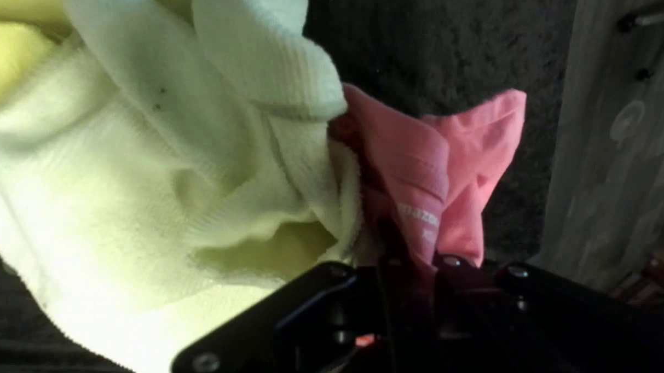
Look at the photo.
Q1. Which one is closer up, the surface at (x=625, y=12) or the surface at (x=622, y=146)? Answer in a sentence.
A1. The surface at (x=625, y=12) is closer to the camera.

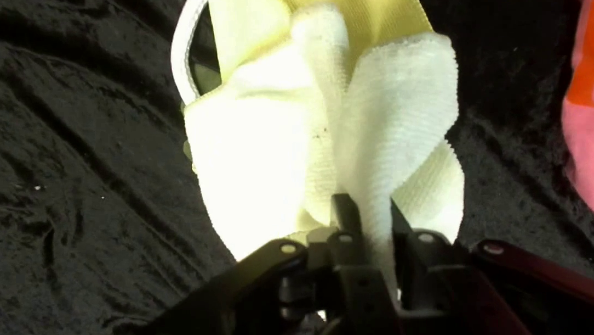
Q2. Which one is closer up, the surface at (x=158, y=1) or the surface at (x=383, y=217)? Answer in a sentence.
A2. The surface at (x=383, y=217) is closer to the camera.

